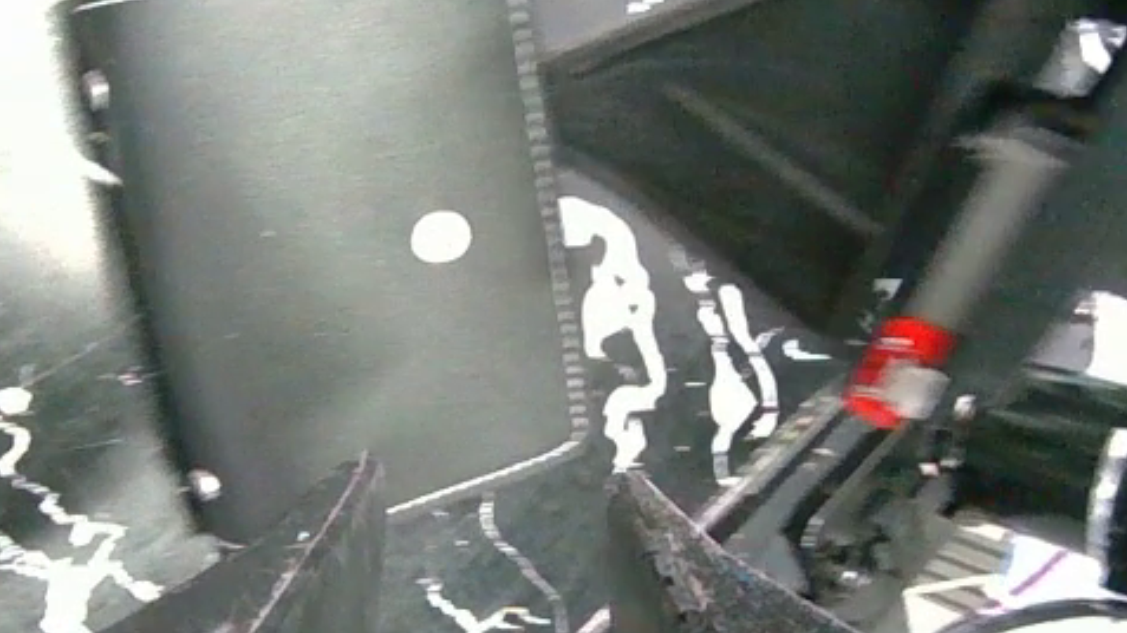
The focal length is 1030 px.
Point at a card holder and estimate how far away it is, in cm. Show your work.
Pixel: (310, 81)
Opposite edges: (129, 266), (555, 196)
Apparent span = √((555 - 129)² + (266 - 196)²) = 432 px
Real span ≈ 8.2 cm
Distance = focal length · real span / apparent span = 1030 · 8.2 / 432 = 19.6 cm
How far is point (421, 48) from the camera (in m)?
0.187
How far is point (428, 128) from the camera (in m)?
0.191
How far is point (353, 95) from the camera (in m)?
0.184
